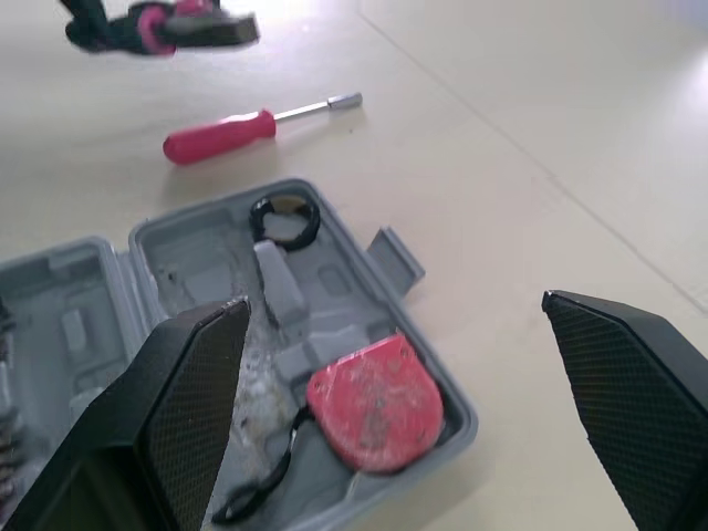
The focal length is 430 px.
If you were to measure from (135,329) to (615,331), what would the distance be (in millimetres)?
213

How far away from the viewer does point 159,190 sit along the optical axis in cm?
31.1

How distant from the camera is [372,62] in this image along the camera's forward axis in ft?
1.514

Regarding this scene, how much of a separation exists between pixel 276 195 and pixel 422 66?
0.271 meters

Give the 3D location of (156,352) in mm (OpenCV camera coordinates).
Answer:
(-32, 14, 70)

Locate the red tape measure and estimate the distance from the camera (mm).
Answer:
(374,405), 203 mm

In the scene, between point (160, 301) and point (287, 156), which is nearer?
point (160, 301)

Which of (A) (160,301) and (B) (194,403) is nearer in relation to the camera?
(B) (194,403)

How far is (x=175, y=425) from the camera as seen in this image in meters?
0.064

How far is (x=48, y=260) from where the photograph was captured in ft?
0.785

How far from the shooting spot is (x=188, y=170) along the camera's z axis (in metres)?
0.327

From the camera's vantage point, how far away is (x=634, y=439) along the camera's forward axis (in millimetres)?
71

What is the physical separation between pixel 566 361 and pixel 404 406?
0.387 ft

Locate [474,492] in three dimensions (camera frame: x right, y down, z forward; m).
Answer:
(0.054, 0.105, 0.201)

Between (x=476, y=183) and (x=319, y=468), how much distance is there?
24.4cm

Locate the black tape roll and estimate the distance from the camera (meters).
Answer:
(284, 218), 0.289 meters

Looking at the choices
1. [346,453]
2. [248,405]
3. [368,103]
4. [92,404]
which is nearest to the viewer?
[92,404]

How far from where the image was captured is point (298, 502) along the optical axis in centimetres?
18.3

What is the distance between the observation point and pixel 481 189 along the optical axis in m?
0.341

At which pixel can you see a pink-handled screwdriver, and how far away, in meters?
(222, 135), 0.333 meters
